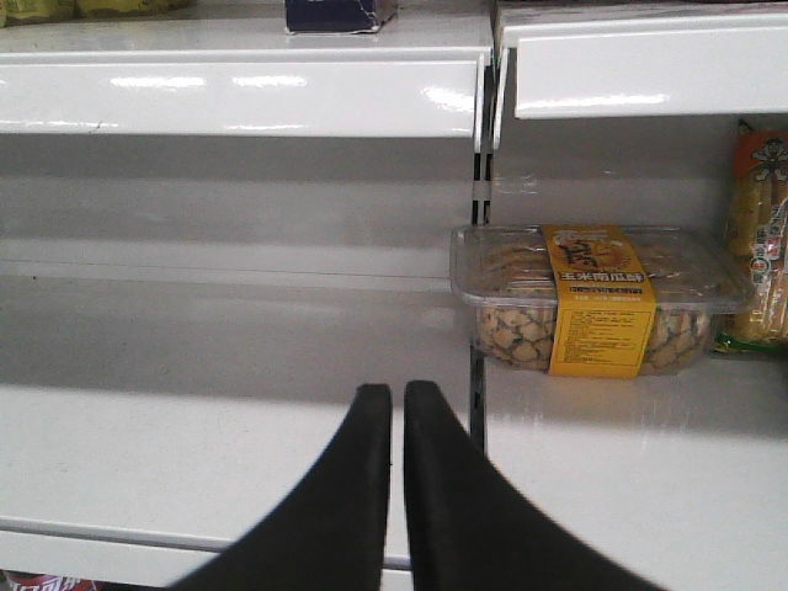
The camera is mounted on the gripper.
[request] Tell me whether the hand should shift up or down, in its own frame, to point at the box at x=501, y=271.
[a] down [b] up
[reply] a
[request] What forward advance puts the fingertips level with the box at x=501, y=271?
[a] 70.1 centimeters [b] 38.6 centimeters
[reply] b
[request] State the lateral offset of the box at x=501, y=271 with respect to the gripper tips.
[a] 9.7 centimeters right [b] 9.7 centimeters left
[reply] a
